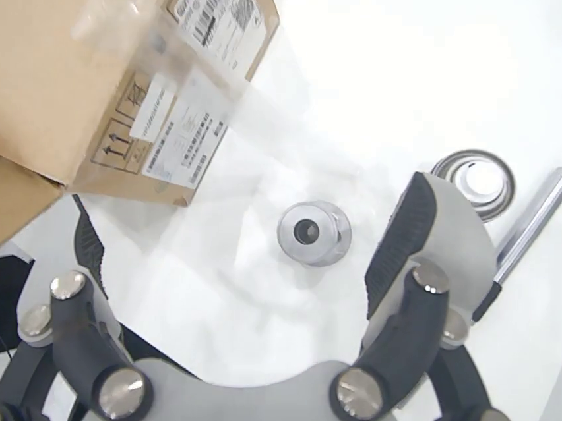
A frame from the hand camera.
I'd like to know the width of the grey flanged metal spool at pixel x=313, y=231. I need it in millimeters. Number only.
49
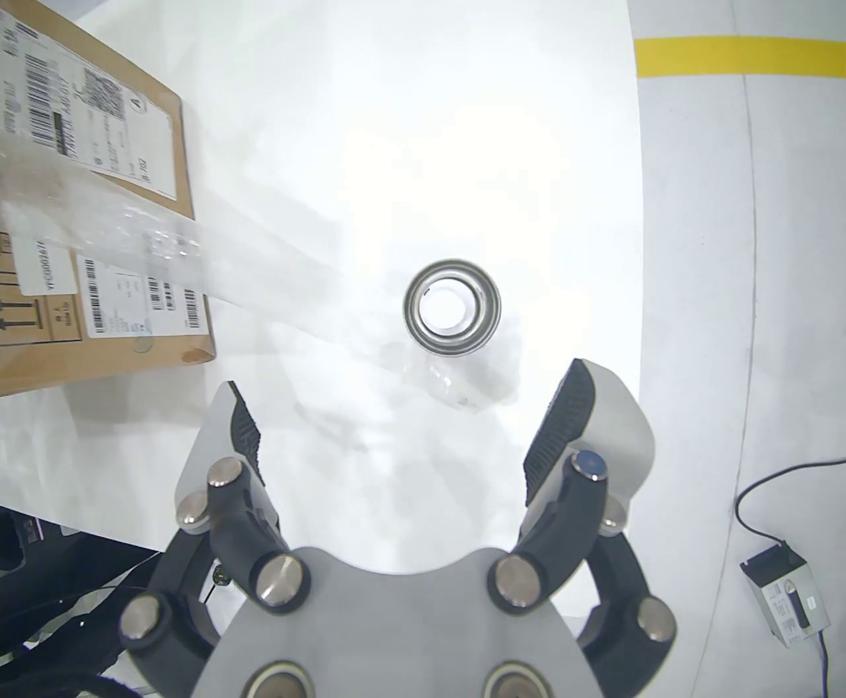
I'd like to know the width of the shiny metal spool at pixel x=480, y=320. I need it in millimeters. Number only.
44
